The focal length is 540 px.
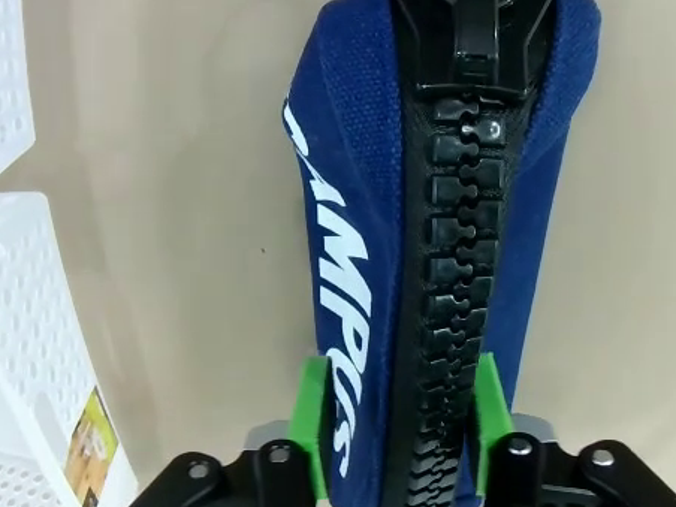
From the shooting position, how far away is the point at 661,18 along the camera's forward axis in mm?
159

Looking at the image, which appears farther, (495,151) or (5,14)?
(5,14)

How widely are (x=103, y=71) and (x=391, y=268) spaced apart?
0.482 ft

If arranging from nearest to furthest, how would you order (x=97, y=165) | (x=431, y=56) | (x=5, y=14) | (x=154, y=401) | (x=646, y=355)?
(x=431, y=56)
(x=5, y=14)
(x=97, y=165)
(x=646, y=355)
(x=154, y=401)

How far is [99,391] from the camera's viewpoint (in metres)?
0.261

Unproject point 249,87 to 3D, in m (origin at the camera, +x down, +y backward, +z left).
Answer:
(-0.059, -0.187, 0.033)

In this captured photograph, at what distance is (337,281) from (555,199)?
9.1cm

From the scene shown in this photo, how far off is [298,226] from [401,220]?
0.360 ft

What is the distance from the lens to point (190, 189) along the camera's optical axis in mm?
208

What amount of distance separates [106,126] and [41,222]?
2.05 inches

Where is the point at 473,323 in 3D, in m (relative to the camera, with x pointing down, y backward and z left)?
(0.015, -0.110, -0.028)

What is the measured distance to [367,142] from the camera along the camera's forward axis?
105 mm

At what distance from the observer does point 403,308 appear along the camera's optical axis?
0.111m

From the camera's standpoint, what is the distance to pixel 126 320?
24.2 centimetres

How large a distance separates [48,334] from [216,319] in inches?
2.99

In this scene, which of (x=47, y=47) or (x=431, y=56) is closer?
(x=431, y=56)

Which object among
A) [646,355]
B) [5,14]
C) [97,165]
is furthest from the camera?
[646,355]

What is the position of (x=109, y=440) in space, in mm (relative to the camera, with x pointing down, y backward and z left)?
(100, -264, 124)

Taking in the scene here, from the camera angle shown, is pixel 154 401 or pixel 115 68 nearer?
pixel 115 68

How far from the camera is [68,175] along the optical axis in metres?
0.210

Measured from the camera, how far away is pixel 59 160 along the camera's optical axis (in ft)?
0.679

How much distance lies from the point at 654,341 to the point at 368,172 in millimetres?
194

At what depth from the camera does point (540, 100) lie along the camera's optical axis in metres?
0.100
